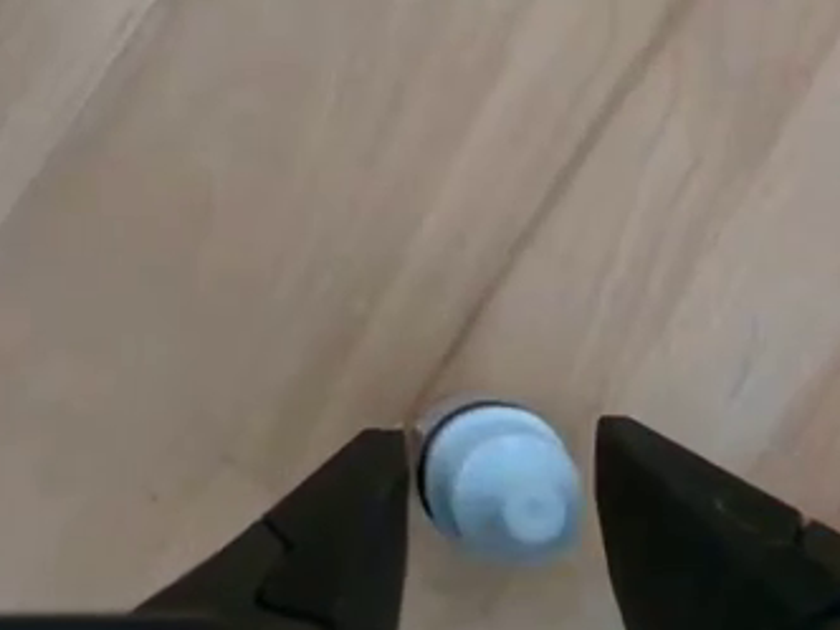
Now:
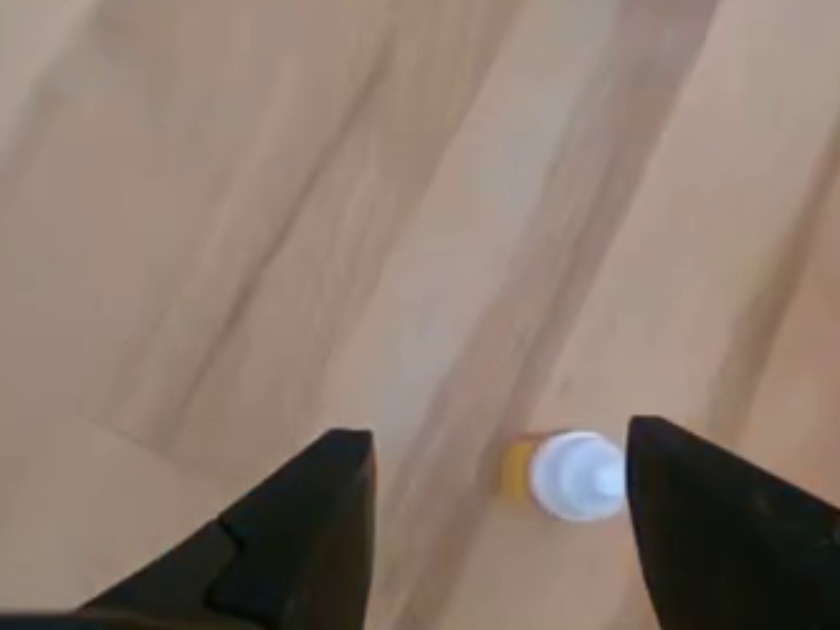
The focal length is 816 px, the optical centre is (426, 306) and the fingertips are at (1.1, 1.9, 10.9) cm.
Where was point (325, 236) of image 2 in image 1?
[607, 226]
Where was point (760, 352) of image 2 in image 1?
out of view
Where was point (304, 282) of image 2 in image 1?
[569, 291]
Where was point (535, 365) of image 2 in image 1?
out of view
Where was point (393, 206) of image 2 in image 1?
[712, 182]
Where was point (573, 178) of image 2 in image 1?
out of view
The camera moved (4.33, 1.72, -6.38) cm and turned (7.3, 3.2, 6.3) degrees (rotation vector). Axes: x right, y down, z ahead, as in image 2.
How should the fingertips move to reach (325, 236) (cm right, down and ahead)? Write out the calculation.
Match in image 1: (607, 226)
Lens distortion: small
With the camera's turn undone = (607, 226) rotated by (-7.3, -3.2, -6.3) degrees = (555, 314)
Parallax in x = 555 - 325 = 230 px
Pixels from centre = 555 - 426 = 129 px
Depth = (focal length · move right - pixels from centre · move ahead) / parallax = (816 · 4.33 - 129 · (-6.38)) / 230 = (3533.28 - (-823.02)) / 230 = 4356.3 / 230 = 18.9 cm
Right of the camera = (x - centre x) · depth / focal length = (325 - 426) · 18.9 / 816 = -2.3 cm
Down from the camera = (y - centre y) · depth / focal length = (236 - 306) · 18.9 / 816 = -1.6 cm
Offset = (right, down, depth) - fingertips = (-2.3, -1.6, 18.9) - (1.1, 1.9, 10.9) = (-3.4, -3.5, 8.0) cm
Is that point where the fingertips would close? no
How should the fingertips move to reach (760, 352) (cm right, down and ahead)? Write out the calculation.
Match in image 1: out of view, so can't triangulate
Depth ≈ 19.8 cm
Right of the camera = (x - centre x) · depth / focal length = (760 - 426) · 19.8 / 816 = 8.1 cm
Down from the camera = (y - centre y) · depth / focal length = (352 - 306) · 19.8 / 816 = 1.1 cm
Offset = (right, down, depth) - fingertips = (8.1, 1.1, 19.8) - (1.1, 1.9, 10.9) = (7.0, -0.8, 8.9) cm
Is that point where the fingertips would close? no
